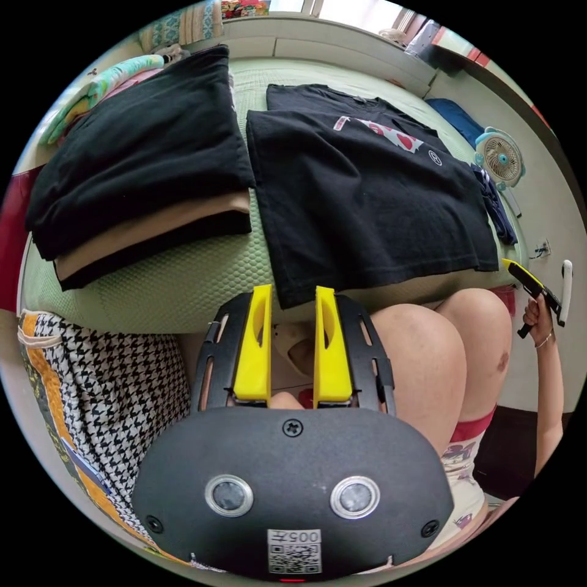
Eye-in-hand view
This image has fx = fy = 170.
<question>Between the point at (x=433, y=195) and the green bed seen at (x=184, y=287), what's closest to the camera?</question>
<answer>the green bed seen at (x=184, y=287)</answer>
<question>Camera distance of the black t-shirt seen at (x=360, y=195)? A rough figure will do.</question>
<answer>0.20m</answer>
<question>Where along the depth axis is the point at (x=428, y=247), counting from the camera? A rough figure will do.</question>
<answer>0.22m</answer>
